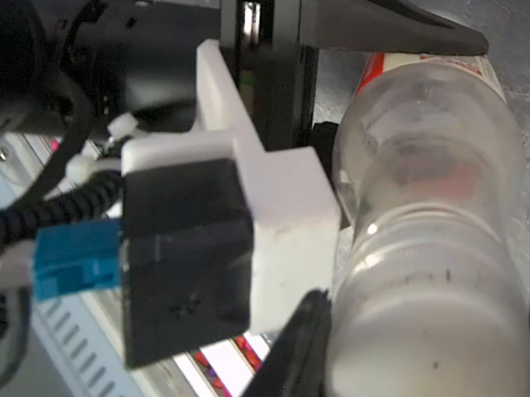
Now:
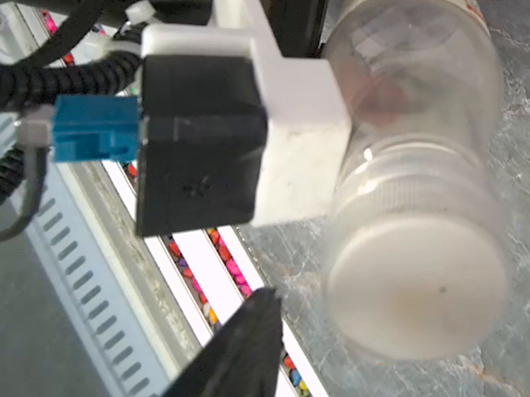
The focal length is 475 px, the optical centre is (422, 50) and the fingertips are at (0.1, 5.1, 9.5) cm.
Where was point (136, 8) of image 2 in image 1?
[118, 122]
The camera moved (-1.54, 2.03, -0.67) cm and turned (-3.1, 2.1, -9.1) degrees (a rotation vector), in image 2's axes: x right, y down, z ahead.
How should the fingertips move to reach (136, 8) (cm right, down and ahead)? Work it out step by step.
Same point in image 1: (118, 122)
Lens distortion: small, but non-square pixels can throw off triangulation
Depth by eye ≈ 16.5 cm
Right of the camera = (x − centre x) × depth ÷ focal length = (136 − 422) × 16.5 ÷ 475 = -9.9 cm
Down from the camera = (y − centre y) × depth ÷ focal length = (8 − 50) × 16.5 ÷ 475 = -1.5 cm
From the fingertips = (right, down, depth) − fingertips = (-9.9, -1.5, 16.5) − (0.1, 5.1, 9.5) = (-10.0, -6.6, 7.0) cm
Would the fingertips close on that exact spot? no
